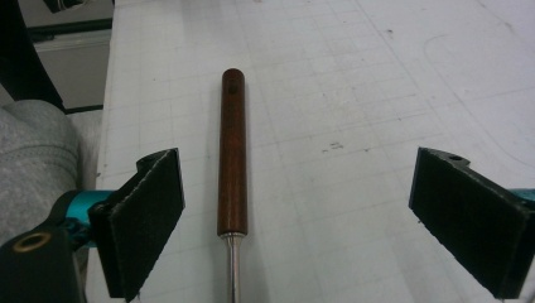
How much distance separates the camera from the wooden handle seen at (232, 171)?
The depth of the wooden handle seen at (232, 171) is 16.8 cm.
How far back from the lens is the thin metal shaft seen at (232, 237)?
In this image, the depth of the thin metal shaft seen at (232, 237) is roughly 14.8 cm.
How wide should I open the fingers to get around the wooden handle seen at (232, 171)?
To grasp the wooden handle seen at (232, 171), the gripper must open about 1.6 cm.
